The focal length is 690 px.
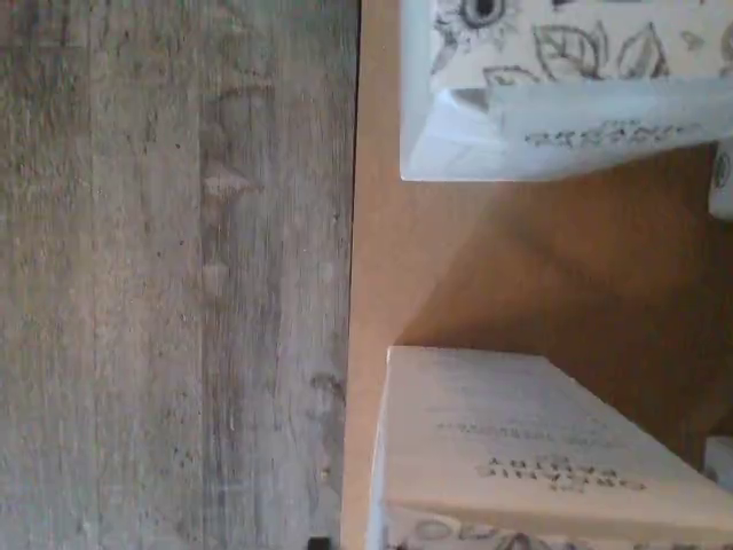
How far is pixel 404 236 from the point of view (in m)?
0.291

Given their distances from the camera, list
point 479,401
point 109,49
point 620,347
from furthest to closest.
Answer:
point 109,49 > point 620,347 > point 479,401

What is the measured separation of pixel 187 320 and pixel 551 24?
295 mm

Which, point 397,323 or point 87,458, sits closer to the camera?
point 397,323

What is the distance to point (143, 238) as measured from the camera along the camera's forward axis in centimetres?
35.8

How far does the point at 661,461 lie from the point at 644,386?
0.157 metres

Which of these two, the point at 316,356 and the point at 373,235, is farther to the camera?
the point at 316,356

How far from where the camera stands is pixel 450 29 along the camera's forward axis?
104mm

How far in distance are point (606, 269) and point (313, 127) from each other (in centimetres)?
16.3

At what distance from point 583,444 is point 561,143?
6.7cm

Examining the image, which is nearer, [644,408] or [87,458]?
[644,408]

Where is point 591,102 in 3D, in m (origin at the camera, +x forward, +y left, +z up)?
(0.106, -0.033, 0.028)

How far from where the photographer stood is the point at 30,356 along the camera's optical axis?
0.362 m

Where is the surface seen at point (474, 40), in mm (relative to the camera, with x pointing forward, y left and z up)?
(103, -15, 37)

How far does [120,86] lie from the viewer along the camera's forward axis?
351mm

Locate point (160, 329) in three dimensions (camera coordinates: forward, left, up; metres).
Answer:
(0.363, 0.113, -0.022)

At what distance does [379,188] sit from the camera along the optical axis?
0.951 feet

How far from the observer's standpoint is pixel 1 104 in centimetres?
35.1

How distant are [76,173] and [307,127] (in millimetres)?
120

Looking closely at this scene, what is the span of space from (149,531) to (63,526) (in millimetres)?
46

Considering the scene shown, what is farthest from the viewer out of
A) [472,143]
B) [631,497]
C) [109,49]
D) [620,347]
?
[109,49]

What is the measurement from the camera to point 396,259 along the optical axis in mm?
292

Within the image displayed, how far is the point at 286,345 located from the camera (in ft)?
1.198
